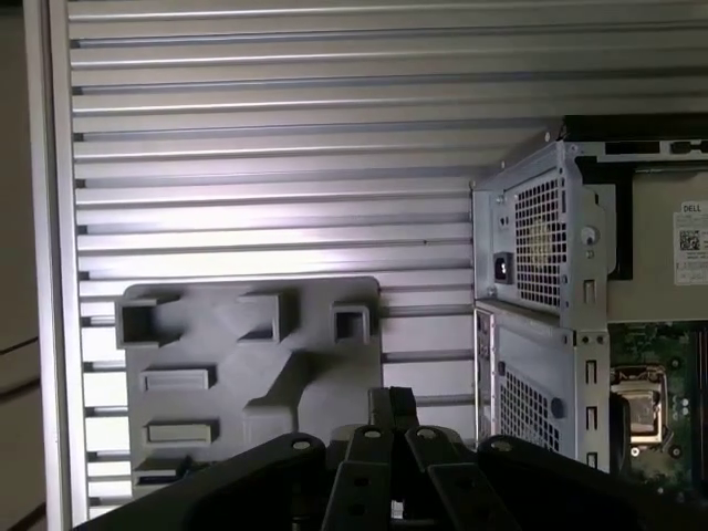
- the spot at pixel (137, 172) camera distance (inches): 14.7
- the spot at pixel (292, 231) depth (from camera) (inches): 14.7
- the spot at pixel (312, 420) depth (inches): 14.6
